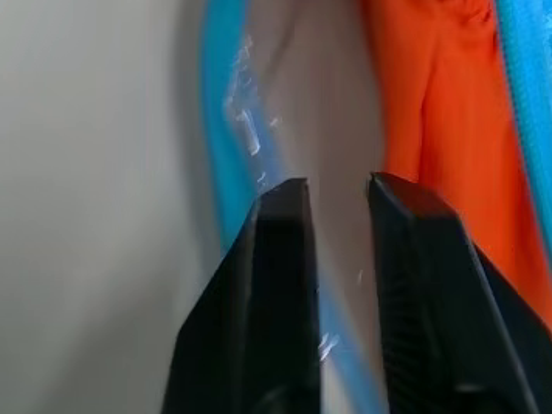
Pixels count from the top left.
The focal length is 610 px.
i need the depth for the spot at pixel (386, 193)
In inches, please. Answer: 3.3
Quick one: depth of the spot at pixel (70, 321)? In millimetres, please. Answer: 144
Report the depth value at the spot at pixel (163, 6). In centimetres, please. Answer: 18.8
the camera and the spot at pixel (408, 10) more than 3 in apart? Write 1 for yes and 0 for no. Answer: 1
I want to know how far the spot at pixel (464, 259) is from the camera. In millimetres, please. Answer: 69
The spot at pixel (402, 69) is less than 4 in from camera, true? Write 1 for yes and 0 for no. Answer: 0
